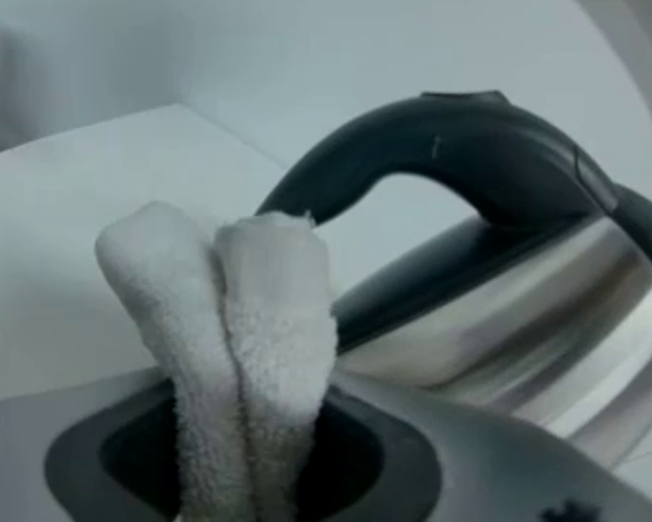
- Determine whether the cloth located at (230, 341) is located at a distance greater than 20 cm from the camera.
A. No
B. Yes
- A
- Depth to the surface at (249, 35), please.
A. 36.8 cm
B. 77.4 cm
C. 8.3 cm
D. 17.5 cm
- A
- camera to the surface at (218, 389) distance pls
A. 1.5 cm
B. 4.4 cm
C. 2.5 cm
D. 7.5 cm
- D
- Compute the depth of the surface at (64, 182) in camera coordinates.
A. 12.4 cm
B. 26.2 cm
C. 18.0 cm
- C
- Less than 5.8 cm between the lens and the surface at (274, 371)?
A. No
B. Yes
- A
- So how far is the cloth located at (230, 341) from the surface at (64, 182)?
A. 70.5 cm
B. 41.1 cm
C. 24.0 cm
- C
